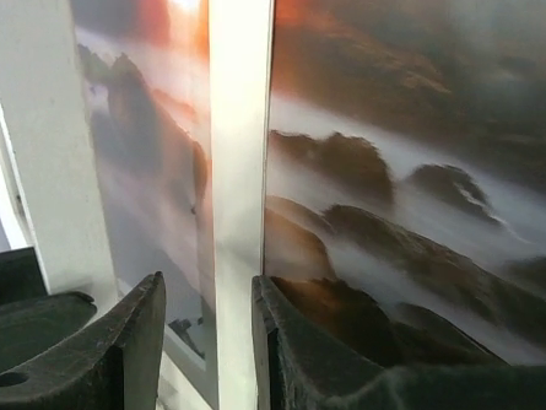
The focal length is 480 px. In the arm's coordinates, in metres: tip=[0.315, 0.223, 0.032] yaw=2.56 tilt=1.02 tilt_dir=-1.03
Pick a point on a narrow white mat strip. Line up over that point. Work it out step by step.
Narrow white mat strip: at (241, 108)
Where the gripper would land: (245, 269)
Error right in the picture ≈ 0.001 m
Error up in the picture ≈ 0.053 m
Picture right, in the arm's axes = (cos(yaw), sin(yaw)) = (cos(2.56), sin(2.56)) = (-0.836, 0.549)
Picture up, in the arm's axes = (-sin(yaw), cos(yaw)) = (-0.549, -0.836)
Move = error right × picture right + error up × picture up = 0.001 × (-0.836, 0.549) + 0.053 × (-0.549, -0.836) = (-0.030, -0.044) m
Target = tip + move = (0.315, 0.223) + (-0.030, -0.044) = (0.285, 0.179) m
Length of the move = √((-0.030)² + (-0.044)²) = 0.053 m
Already lined up (within 0.02 m)? 0.053 ≥ 0.02, so no
